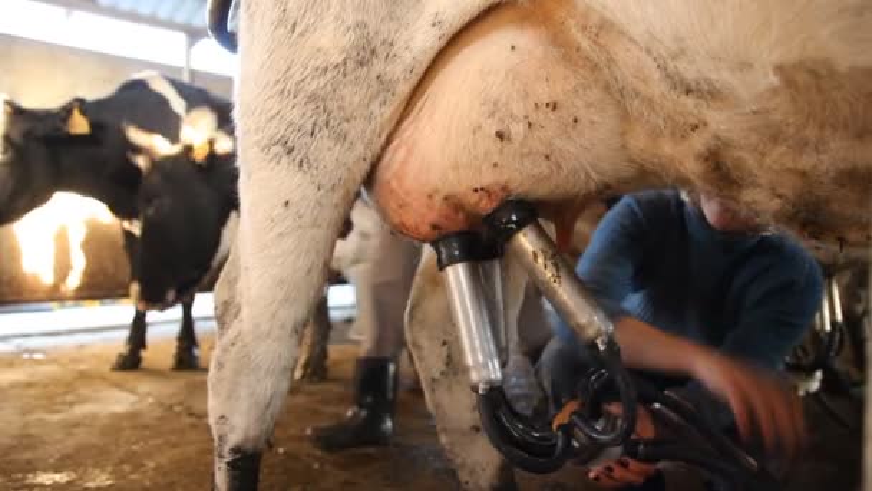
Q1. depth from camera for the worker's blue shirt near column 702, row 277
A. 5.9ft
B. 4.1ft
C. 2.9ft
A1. A. 5.9ft

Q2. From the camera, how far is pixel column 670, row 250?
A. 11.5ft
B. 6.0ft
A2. B. 6.0ft

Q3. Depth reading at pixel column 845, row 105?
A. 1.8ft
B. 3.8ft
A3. B. 3.8ft

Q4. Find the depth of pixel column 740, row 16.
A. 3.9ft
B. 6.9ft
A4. A. 3.9ft

